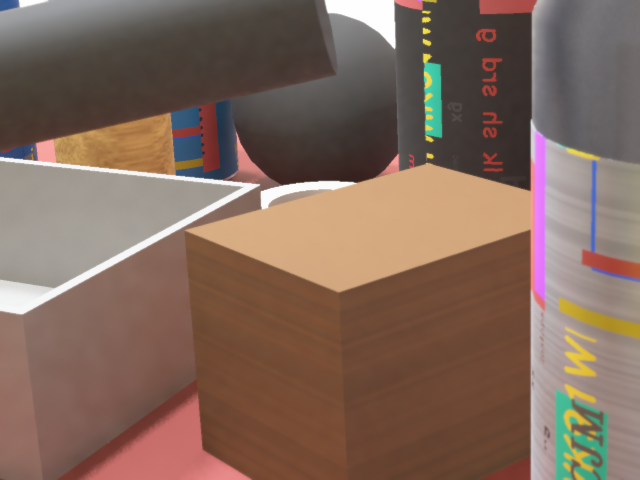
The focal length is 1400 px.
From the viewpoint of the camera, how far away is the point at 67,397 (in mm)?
320

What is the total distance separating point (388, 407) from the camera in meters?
0.287

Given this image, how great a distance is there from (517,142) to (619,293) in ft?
0.701

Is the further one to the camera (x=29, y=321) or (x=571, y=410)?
(x=29, y=321)

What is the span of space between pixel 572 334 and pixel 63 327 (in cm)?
14.6

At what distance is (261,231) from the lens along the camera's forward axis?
1.016ft

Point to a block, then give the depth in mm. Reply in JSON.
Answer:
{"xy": [367, 331], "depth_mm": 279}

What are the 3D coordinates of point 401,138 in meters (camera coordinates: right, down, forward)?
(0.025, -0.031, 0.432)

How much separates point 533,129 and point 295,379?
0.331ft

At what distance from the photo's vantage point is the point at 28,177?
423mm

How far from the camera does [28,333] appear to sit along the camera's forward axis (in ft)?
1.001

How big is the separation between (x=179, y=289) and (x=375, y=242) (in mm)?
76

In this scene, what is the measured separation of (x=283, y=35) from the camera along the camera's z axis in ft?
0.700

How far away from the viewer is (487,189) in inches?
13.05

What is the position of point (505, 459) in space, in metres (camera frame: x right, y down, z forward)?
(0.042, 0.049, 0.314)

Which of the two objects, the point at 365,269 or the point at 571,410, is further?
the point at 365,269

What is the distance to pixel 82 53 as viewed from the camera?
0.709ft

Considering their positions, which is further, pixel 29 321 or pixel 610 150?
pixel 29 321
